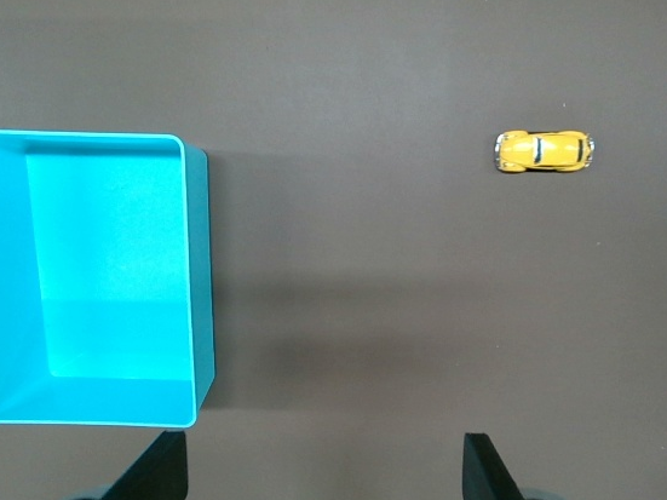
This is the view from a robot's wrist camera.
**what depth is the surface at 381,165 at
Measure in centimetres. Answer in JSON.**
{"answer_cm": 56.3}

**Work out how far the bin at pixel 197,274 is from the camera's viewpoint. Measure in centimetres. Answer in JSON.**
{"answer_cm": 53.1}

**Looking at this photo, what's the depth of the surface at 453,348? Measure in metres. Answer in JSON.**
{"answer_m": 0.595}

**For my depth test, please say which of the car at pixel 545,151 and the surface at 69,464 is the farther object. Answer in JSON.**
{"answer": "surface at 69,464"}

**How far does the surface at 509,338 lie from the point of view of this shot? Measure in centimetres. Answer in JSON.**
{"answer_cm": 58.9}

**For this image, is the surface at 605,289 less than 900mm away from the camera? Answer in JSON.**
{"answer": true}

